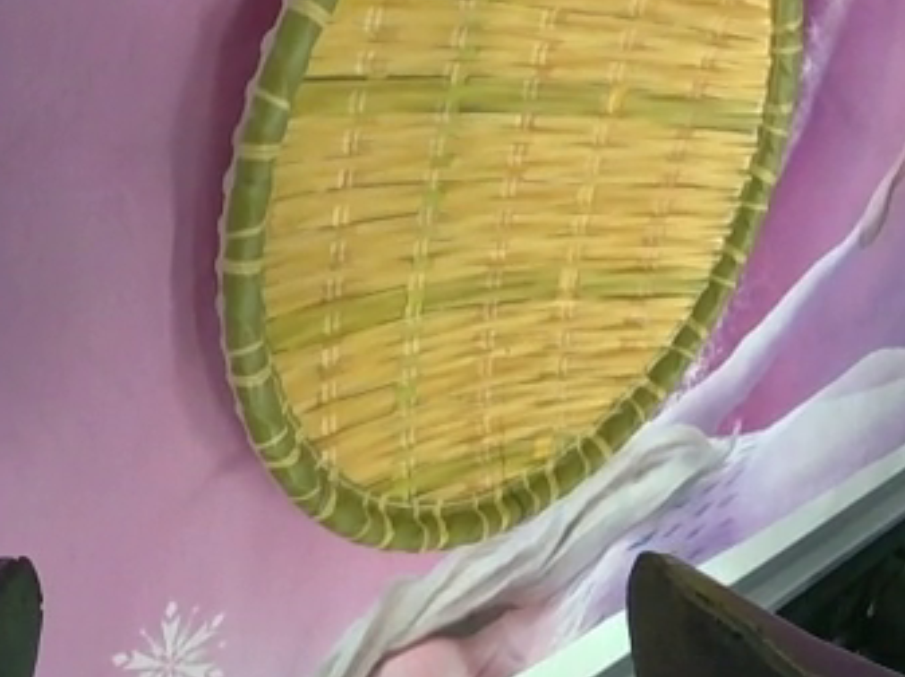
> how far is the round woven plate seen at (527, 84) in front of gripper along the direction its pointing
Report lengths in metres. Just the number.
0.130
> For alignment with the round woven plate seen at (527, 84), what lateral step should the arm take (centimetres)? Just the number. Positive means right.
4.3
